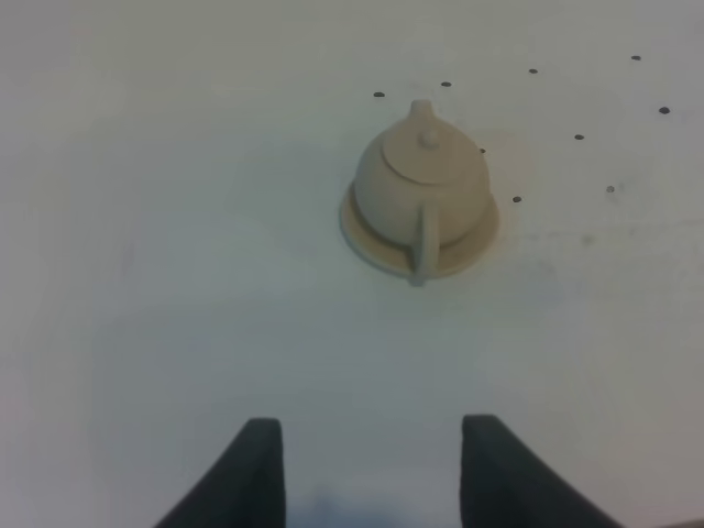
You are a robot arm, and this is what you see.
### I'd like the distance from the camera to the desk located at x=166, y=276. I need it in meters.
0.434 metres

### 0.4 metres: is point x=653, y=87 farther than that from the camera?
yes

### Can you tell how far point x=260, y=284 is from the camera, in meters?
0.429 metres

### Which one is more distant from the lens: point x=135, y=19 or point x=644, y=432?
point x=135, y=19

